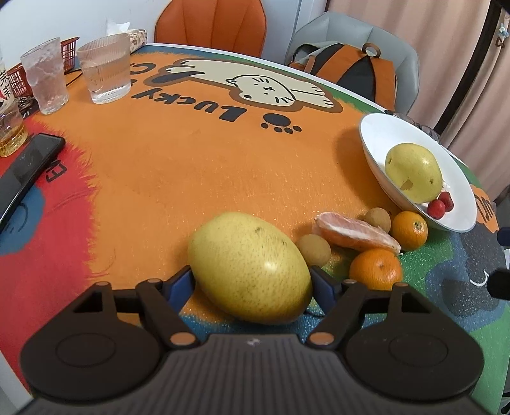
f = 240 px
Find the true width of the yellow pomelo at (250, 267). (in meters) 0.055 m
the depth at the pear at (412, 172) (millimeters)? 200 mm
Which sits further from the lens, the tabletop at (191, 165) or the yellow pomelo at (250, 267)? the tabletop
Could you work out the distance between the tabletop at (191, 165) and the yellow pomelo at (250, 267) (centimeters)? 15.1 cm
